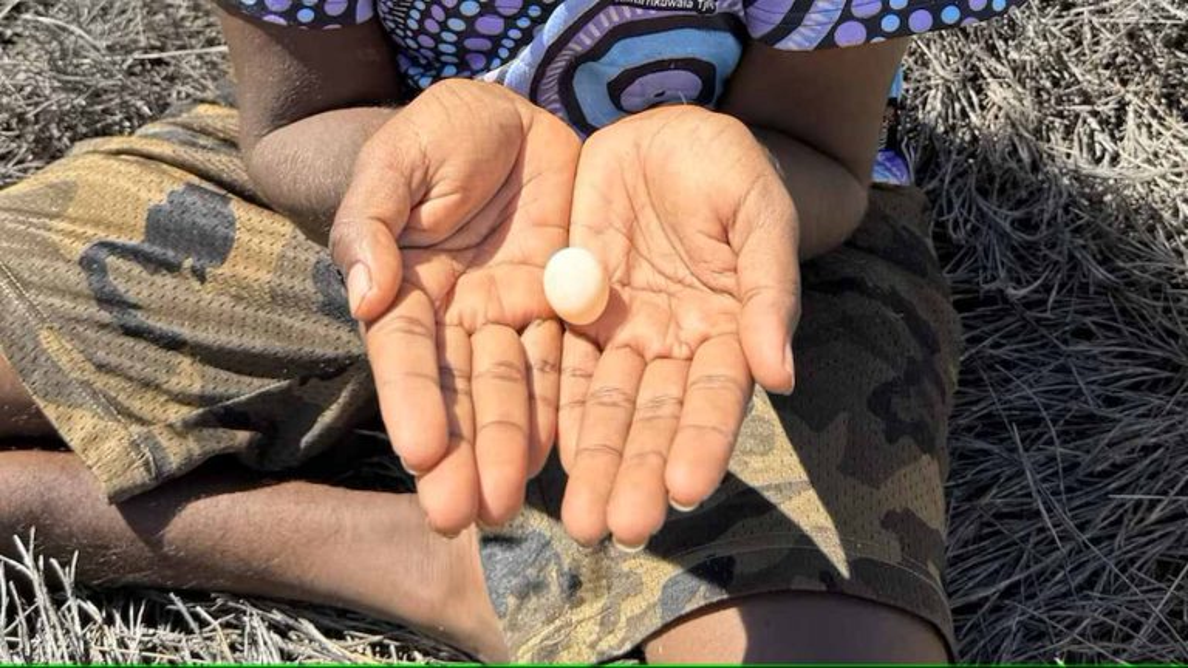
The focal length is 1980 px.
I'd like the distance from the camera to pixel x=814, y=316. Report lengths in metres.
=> Somewhere near 0.788 m.
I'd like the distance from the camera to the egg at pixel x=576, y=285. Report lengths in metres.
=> Somewhere near 0.655 m.
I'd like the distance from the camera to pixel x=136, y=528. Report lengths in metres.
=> Somewhere near 0.780 m.
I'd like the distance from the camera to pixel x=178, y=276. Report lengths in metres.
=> Somewhere near 0.788 m.
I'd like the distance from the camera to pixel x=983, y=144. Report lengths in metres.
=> Somewhere near 0.971 m.
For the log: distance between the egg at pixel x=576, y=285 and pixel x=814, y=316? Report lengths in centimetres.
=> 16.3 cm
